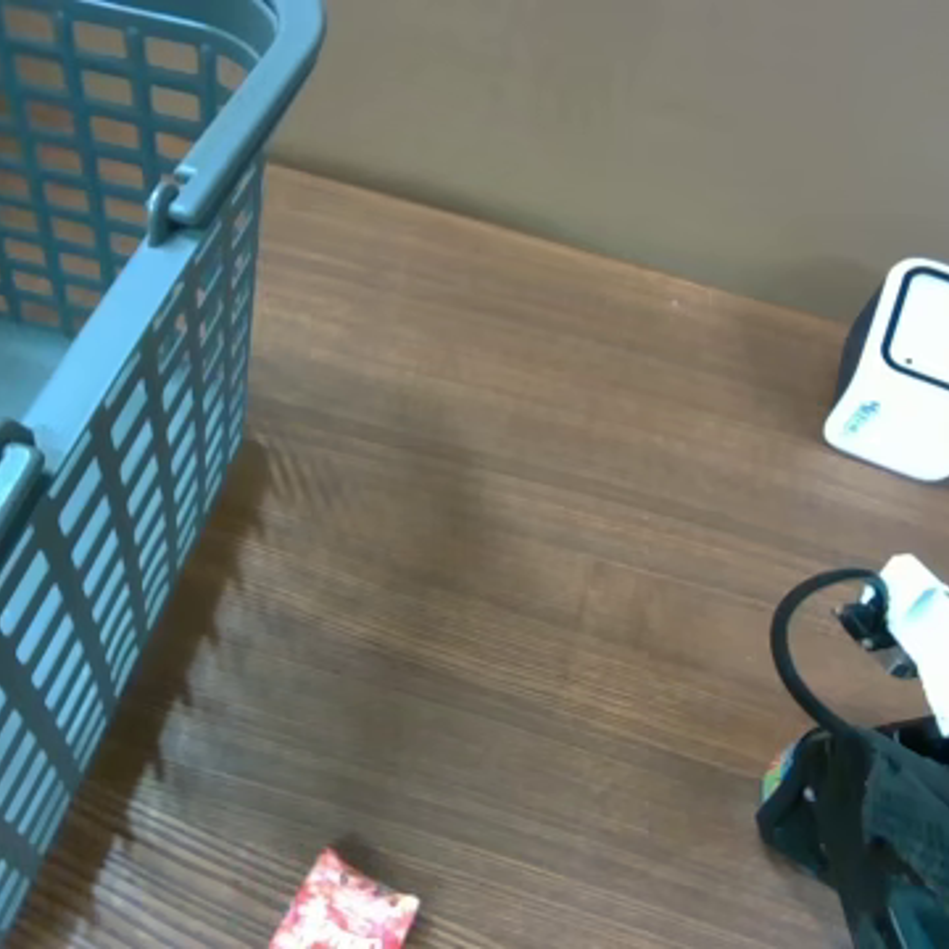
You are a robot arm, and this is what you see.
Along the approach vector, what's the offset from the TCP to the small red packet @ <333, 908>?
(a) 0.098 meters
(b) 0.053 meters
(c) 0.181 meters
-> c
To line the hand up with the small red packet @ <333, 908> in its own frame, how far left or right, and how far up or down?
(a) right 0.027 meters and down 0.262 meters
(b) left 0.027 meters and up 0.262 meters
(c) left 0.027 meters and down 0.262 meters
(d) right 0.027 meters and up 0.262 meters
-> c
